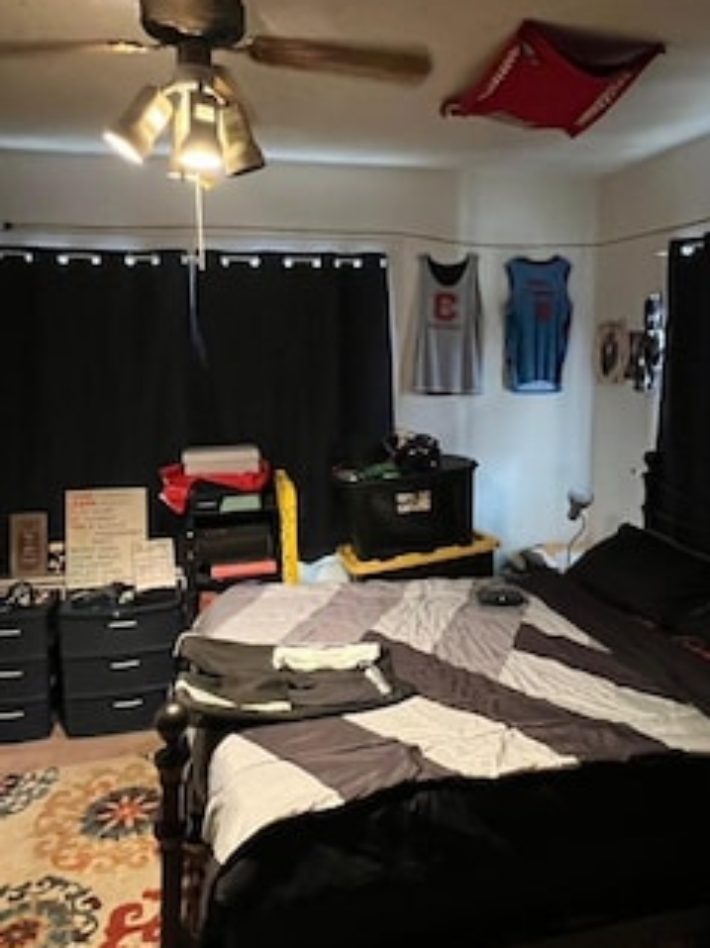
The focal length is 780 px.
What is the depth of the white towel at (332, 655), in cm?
228.9
